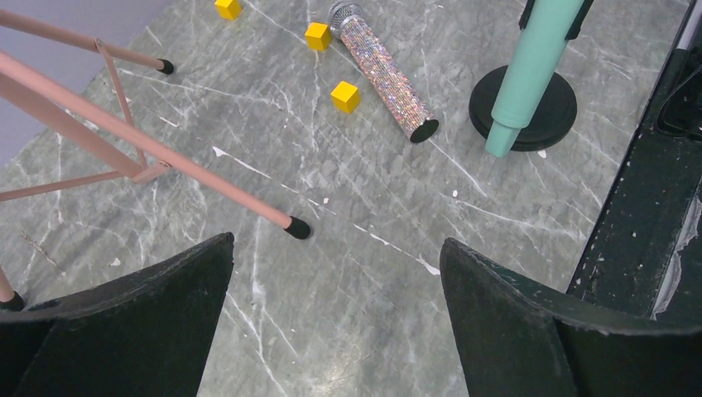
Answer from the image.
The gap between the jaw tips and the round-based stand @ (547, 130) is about 13 inches.
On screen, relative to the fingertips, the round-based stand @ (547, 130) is higher.
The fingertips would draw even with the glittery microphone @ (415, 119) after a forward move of 9 inches.
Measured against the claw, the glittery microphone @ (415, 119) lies right.
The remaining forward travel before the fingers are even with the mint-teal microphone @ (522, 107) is 6 inches.
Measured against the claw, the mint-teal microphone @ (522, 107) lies right.
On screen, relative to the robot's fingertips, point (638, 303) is lower.
